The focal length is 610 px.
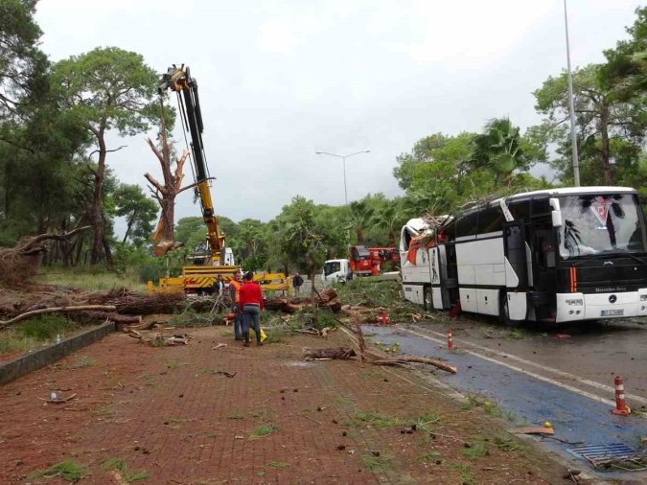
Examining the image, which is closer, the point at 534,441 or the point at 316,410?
the point at 534,441

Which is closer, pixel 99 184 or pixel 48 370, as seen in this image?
pixel 48 370

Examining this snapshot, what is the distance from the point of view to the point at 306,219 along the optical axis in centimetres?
3381

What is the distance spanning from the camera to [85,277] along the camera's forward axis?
102 ft

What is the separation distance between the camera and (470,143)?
2949 centimetres

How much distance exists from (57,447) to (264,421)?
2082 mm

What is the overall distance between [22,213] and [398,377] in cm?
3691

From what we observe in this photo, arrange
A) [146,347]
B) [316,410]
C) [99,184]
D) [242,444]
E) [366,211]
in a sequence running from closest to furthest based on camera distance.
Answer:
[242,444], [316,410], [146,347], [99,184], [366,211]

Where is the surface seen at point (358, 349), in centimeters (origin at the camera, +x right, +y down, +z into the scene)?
(70, 219, 1245)

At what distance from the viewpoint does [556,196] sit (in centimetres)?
1400

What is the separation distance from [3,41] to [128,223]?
131ft

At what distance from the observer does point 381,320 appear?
1930cm

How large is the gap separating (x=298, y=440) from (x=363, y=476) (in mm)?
1131

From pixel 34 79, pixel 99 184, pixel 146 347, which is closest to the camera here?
pixel 146 347

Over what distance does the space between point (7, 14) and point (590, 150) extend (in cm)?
3446

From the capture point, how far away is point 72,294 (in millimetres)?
16603

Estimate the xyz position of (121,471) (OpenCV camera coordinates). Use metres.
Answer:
(-1.65, 1.87, 4.87)

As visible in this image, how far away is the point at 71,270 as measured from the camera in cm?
3885

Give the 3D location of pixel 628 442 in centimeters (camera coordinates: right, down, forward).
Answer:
(284, 187, 583)

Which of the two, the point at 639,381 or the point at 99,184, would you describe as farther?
the point at 99,184

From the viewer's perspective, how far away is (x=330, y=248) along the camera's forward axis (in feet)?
120

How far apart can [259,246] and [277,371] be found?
63.2 meters

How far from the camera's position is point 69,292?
17057 mm
